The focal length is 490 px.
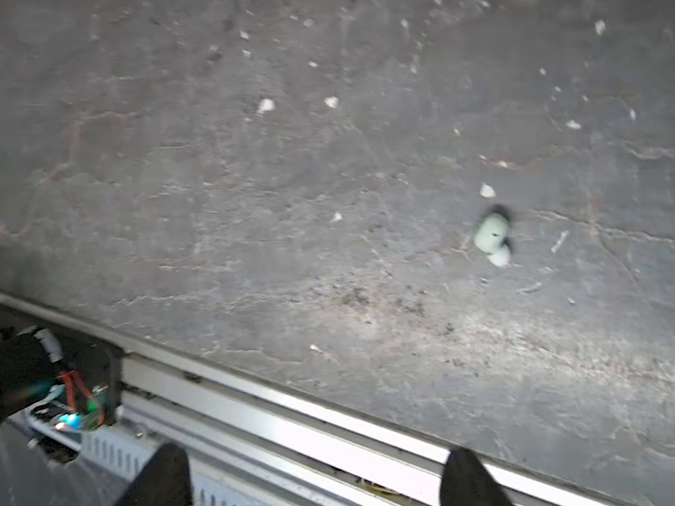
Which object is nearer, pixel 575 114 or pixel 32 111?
pixel 575 114

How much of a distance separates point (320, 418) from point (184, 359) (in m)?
0.128

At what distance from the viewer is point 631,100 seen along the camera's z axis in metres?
0.250

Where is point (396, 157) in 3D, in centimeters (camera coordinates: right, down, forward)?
(3.6, -5.8, 30.8)

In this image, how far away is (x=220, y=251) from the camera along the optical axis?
0.382m

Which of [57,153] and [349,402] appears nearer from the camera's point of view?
[349,402]

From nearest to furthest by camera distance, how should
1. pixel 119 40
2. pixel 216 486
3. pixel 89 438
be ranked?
1. pixel 119 40
2. pixel 216 486
3. pixel 89 438

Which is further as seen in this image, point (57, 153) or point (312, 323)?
point (57, 153)

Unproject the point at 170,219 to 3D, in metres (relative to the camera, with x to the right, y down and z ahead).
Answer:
(-0.138, -0.027, 0.399)

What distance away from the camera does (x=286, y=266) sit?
35.9cm

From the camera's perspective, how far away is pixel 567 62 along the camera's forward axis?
0.258 metres

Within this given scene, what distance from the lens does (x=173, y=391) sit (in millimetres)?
433

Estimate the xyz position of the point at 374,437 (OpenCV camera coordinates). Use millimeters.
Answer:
(23, 115, 355)

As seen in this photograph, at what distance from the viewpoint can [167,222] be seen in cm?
40.2

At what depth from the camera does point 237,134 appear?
356 millimetres

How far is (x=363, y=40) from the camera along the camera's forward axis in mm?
301

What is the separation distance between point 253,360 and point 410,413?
0.125 metres

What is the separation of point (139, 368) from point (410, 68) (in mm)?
335

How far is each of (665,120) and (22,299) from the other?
567 mm

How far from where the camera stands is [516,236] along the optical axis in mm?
288

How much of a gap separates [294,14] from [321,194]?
117 millimetres

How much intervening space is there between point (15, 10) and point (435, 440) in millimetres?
508

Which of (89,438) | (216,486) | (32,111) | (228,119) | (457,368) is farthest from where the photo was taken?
(89,438)
